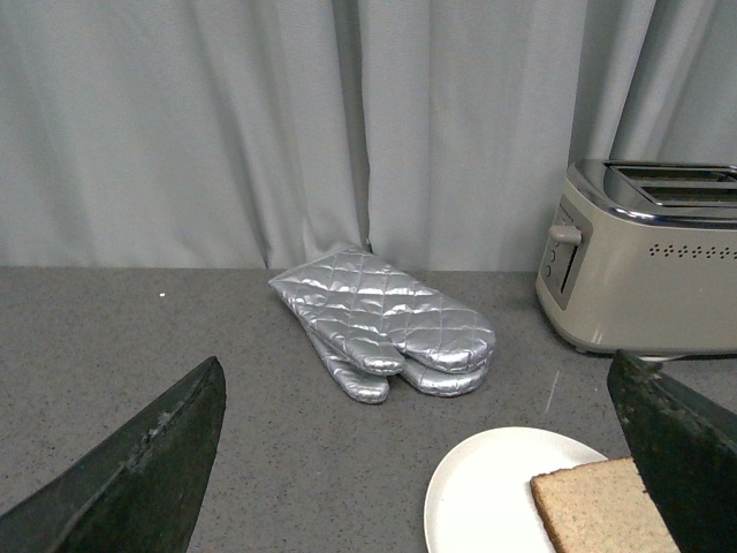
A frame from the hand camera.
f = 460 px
With the plate @ (483, 494) set to zero depth, the surface at (704, 192) sits at 11.5 cm.
The distance of the plate @ (483, 494) from the surface at (694, 449) is about 33.9 cm.
The depth of the surface at (332, 350) is 50.1 cm.
